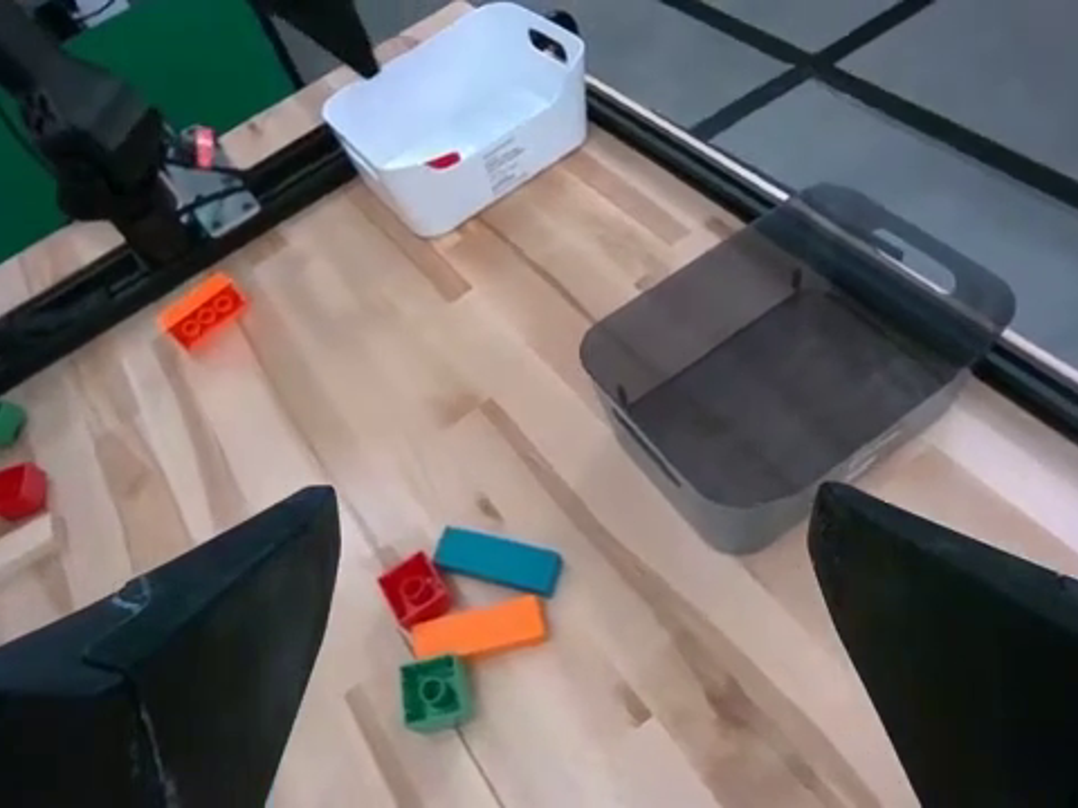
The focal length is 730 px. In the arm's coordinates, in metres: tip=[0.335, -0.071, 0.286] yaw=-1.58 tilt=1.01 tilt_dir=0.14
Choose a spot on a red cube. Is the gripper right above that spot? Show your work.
Red cube: at (414, 584)
Spot straight below the gripper: (694, 801)
Gap right in the picture ≈ -0.142 m
Gap up in the picture ≈ 0.112 m
Picture right, in the arm's axes = (cos(yaw), sin(yaw)) = (cos(-1.58), sin(-1.58)) = (-0.009, -1.000)
Picture up, in the arm's axes = (-sin(yaw), cos(yaw)) = (1.000, -0.009)
Move = gap right × picture right + gap up × picture up = -0.142 × (-0.009, -1.000) + 0.112 × (1.000, -0.009) = (0.113, 0.141) m
Goal = tip + move = (0.335, -0.071) + (0.113, 0.141) = (0.448, 0.070) m
Distance to move = √(0.113² + 0.141²) = 0.181 m
Lined up (within 0.02 m)? 0.181 ≥ 0.02, so no
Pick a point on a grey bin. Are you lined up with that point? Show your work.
Grey bin: at (782, 362)
Spot straight below the gripper: (694, 801)
Gap right in the picture ≈ 0.088 m
Gap up in the picture ≈ 0.246 m
Picture right, in the arm's axes = (cos(yaw), sin(yaw)) = (cos(-1.58), sin(-1.58)) = (-0.009, -1.000)
Picture up, in the arm's axes = (-sin(yaw), cos(yaw)) = (1.000, -0.009)
Move = gap right × picture right + gap up × picture up = 0.088 × (-0.009, -1.000) + 0.246 × (1.000, -0.009) = (0.245, -0.090) m
Goal = tip + move = (0.335, -0.071) + (0.245, -0.090) = (0.580, -0.161) m
Distance to move = √(0.245² + (-0.090)²) = 0.261 m
Lined up (within 0.02 m)? 0.261 ≥ 0.02, so no
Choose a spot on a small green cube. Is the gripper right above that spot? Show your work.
Small green cube: at (439, 708)
Spot straight below the gripper: (694, 801)
Gap right in the picture ≈ -0.124 m
Gap up in the picture ≈ 0.045 m
Picture right, in the arm's axes = (cos(yaw), sin(yaw)) = (cos(-1.58), sin(-1.58)) = (-0.009, -1.000)
Picture up, in the arm's axes = (-sin(yaw), cos(yaw)) = (1.000, -0.009)
Move = gap right × picture right + gap up × picture up = -0.124 × (-0.009, -1.000) + 0.045 × (1.000, -0.009) = (0.046, 0.124) m
Goal = tip + move = (0.335, -0.071) + (0.046, 0.124) = (0.381, 0.053) m
Distance to move = √(0.046² + 0.124²) = 0.132 m
Lined up (within 0.02 m)? 0.132 ≥ 0.02, so no
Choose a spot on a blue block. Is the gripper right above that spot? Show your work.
Blue block: at (483, 557)
Spot straight below the gripper: (694, 801)
Gap right in the picture ≈ -0.103 m
Gap up in the picture ≈ 0.127 m
Picture right, in the arm's axes = (cos(yaw), sin(yaw)) = (cos(-1.58), sin(-1.58)) = (-0.009, -1.000)
Picture up, in the arm's axes = (-sin(yaw), cos(yaw)) = (1.000, -0.009)
Move = gap right × picture right + gap up × picture up = -0.103 × (-0.009, -1.000) + 0.127 × (1.000, -0.009) = (0.128, 0.102) m
Goal = tip + move = (0.335, -0.071) + (0.128, 0.102) = (0.463, 0.031) m
Distance to move = √(0.128² + 0.102²) = 0.164 m
Lined up (within 0.02 m)? 0.164 ≥ 0.02, so no
